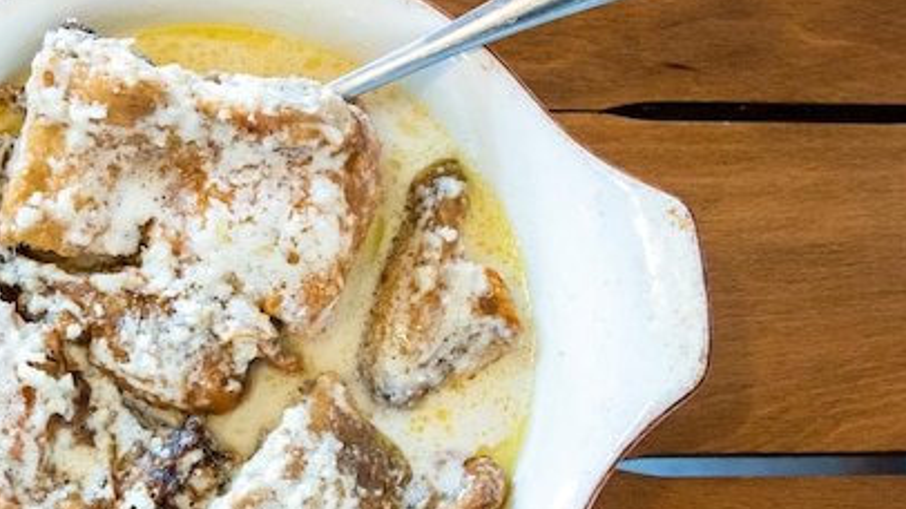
(1) What's the z-distance of the chicken piece seen at <193, 175> from the camera in meters?
Solution: It's roughly 0.449 m from the lens.
(2) distance camera the white ceramic bowl seen at <500, 126>
(Unit: meters)
Solution: 0.455 m or so.
(3) Please compute the straight-line distance between the chicken piece seen at <193, 175> and the white ceramic bowl seen at <500, 126>. (Unit: meters)
Solution: Best guess: 0.073 m.
